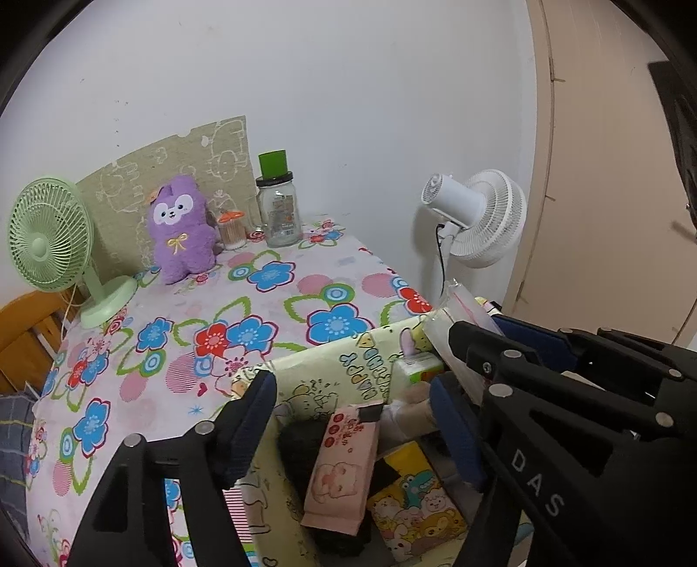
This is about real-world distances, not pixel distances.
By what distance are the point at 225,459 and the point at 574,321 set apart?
4.038ft

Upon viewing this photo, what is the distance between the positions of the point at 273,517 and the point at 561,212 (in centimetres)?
118.3

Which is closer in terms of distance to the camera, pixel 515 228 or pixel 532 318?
pixel 515 228

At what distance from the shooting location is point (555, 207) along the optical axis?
787mm

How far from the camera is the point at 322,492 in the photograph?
0.429ft

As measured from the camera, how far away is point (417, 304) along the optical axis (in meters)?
0.35

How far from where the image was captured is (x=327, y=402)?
188 mm

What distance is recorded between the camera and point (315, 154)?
0.57 metres

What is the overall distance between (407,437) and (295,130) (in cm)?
62.3

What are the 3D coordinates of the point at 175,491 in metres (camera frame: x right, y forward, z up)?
(-0.162, 0.161, -0.172)

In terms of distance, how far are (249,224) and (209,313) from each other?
30.7cm

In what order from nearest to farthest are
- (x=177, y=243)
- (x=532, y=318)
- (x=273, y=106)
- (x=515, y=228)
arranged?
(x=177, y=243), (x=273, y=106), (x=515, y=228), (x=532, y=318)

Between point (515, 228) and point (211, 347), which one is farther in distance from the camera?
point (515, 228)

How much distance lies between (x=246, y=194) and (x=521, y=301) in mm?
1242

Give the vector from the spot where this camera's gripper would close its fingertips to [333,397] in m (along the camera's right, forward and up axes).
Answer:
(-0.013, 0.056, -0.032)

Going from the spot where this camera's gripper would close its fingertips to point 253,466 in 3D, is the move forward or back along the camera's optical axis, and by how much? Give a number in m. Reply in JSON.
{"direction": "back", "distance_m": 0.020}

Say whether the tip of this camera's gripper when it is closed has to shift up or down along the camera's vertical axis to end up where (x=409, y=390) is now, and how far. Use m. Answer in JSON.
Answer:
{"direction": "down", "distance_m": 0.022}

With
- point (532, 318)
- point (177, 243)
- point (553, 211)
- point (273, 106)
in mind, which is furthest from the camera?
point (532, 318)

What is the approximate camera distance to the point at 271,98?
44.3cm

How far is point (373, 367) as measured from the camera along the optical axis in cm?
18.7

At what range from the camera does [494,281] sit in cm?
119.1

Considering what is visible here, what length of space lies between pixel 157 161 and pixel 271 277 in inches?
15.65

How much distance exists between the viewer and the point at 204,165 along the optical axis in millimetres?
470

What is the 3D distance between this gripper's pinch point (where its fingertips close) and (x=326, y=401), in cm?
6.9

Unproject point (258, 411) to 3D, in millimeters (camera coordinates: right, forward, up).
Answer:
(-34, 90, -39)

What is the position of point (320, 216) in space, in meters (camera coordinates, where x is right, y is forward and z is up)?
(-0.077, 0.637, 0.219)

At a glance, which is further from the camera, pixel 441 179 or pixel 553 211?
pixel 553 211
